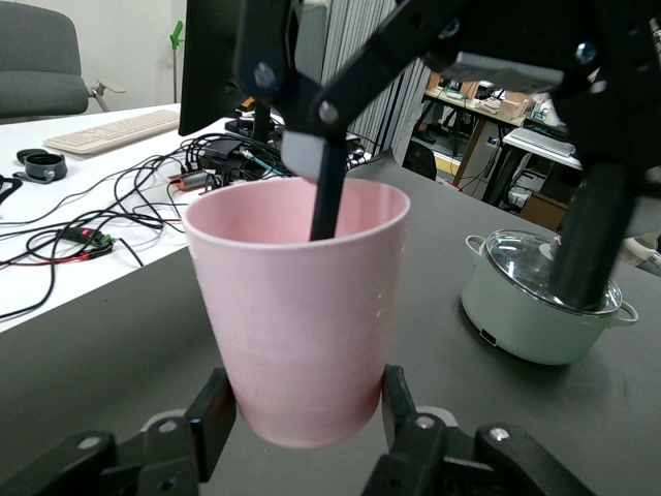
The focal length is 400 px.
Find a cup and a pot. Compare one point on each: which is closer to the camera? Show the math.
Cup: at (302, 309), depth ≈ 10.2 cm
Pot: at (508, 302), depth ≈ 64.7 cm
Compare the depths: 10.2 < 64.7
Answer: cup
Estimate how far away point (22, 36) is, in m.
1.620
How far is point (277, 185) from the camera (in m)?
0.154
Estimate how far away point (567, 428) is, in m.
0.590
